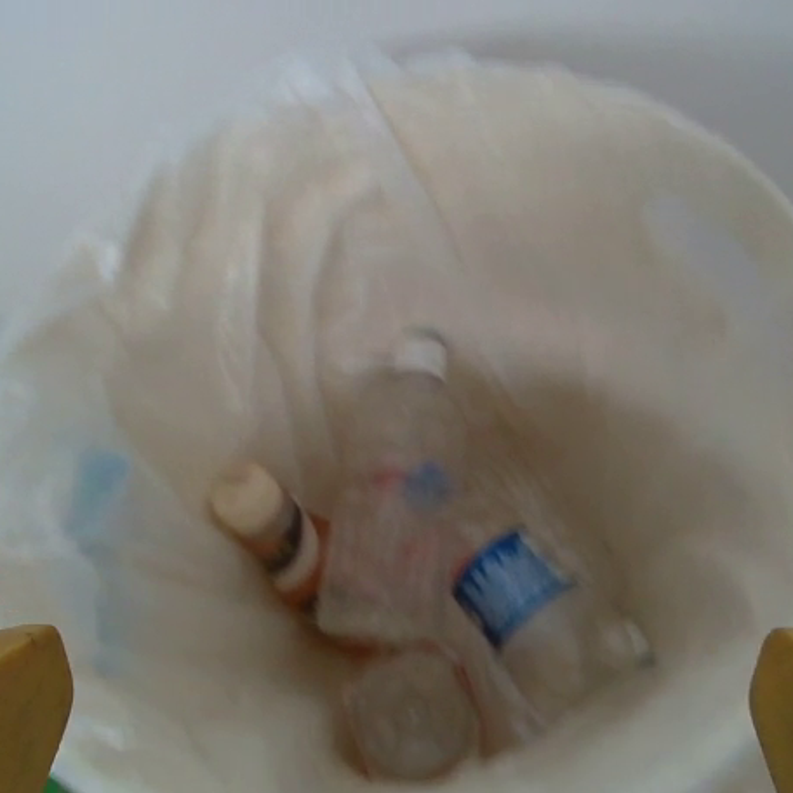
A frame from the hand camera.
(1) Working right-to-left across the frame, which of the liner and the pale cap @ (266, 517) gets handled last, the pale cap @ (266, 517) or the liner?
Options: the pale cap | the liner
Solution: the pale cap
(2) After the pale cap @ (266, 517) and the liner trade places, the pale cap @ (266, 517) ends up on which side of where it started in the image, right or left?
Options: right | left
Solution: right
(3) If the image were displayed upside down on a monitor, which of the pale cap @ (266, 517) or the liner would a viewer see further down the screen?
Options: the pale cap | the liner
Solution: the liner
